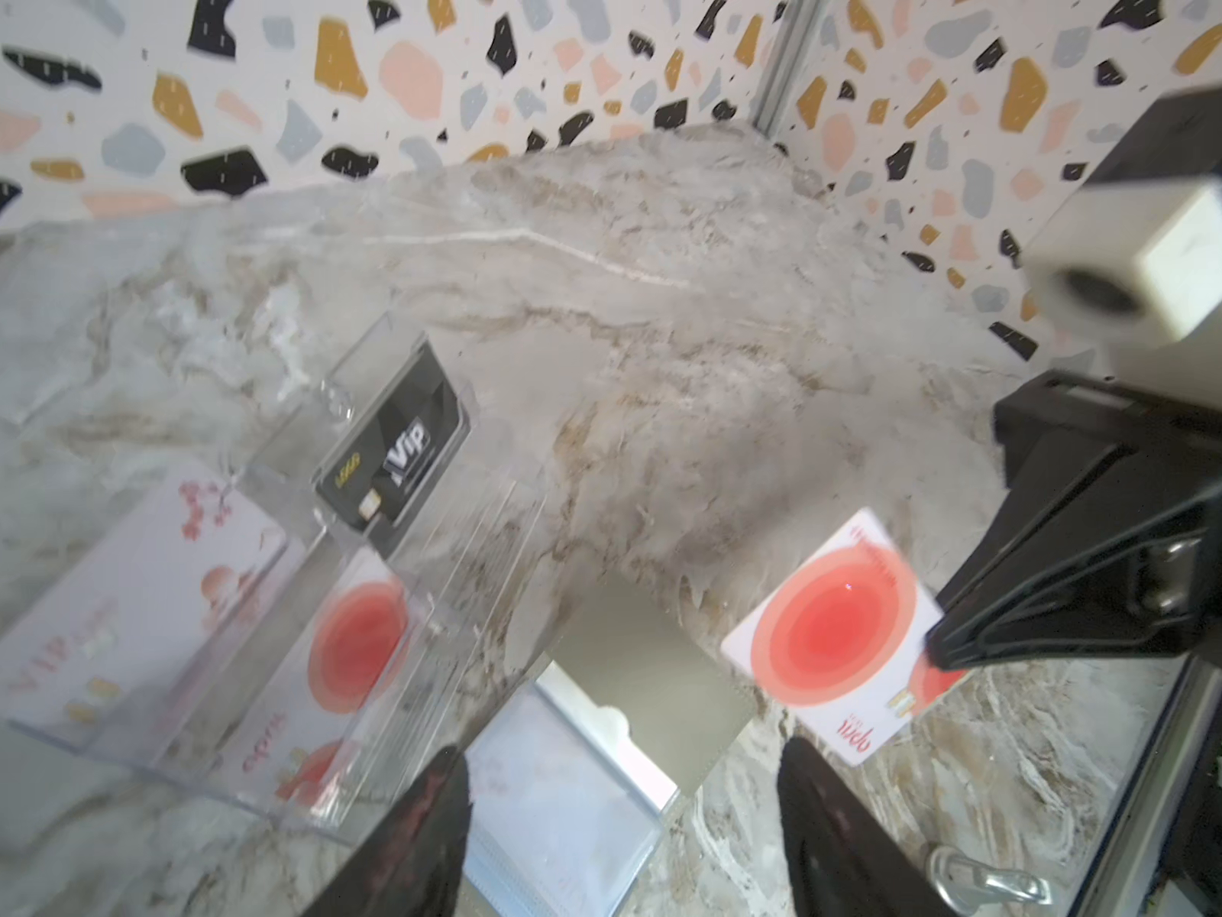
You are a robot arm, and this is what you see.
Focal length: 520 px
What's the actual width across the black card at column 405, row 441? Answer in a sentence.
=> I'd put it at 4.5 cm.
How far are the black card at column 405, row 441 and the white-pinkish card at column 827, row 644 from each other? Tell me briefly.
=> About 20.8 cm apart.
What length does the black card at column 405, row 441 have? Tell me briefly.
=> 8.7 cm, roughly.
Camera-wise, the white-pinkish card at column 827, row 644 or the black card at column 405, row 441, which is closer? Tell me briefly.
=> The white-pinkish card.
